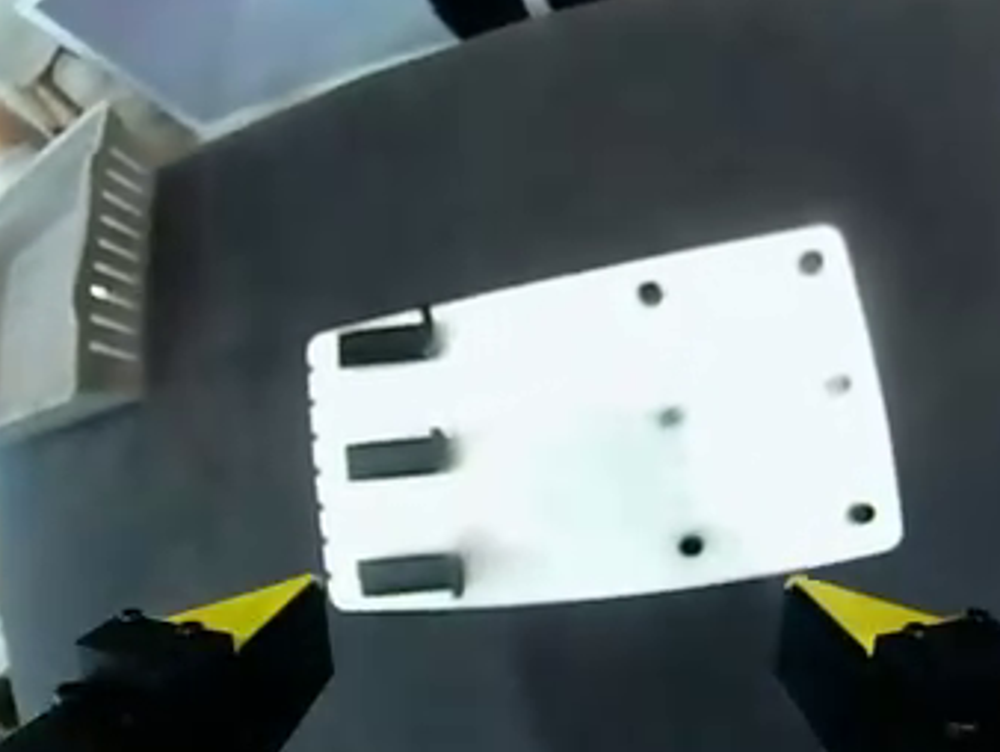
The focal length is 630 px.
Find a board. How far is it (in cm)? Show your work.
Location: (619, 421)
Endpoints: (565, 276), (624, 593)
Size in pixels = √((624 - 565)² + (593 - 276)²) = 322 px
Real size ≈ 15.8 cm
Distance = focal length × real size / size in pixels = 630 × 15.8 / 322 = 30.9 cm
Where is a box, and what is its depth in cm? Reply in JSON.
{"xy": [54, 288], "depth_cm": 44.1}
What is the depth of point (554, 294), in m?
0.313
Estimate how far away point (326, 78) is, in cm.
129.2
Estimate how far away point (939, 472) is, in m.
0.259
